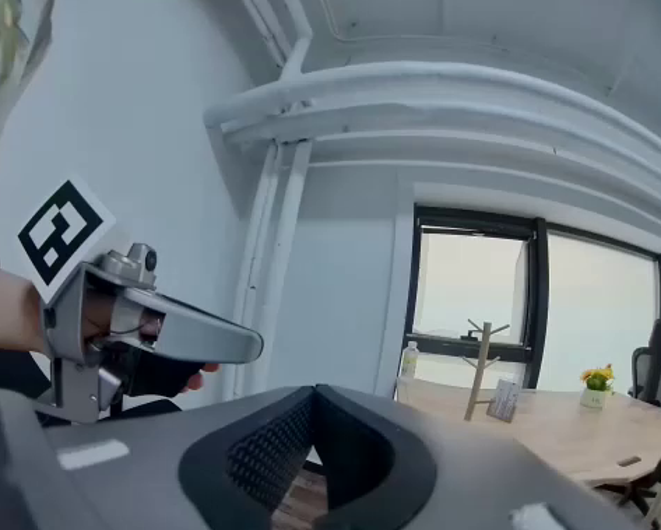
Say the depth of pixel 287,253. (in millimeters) 1057
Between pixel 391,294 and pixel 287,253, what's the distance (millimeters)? 571
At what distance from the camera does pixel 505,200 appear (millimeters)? 1072
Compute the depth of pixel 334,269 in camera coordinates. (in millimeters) 1166
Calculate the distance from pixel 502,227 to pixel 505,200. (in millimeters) 202
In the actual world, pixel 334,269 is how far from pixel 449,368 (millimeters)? 960
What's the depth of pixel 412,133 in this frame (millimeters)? 1066
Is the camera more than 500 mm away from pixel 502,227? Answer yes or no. Yes
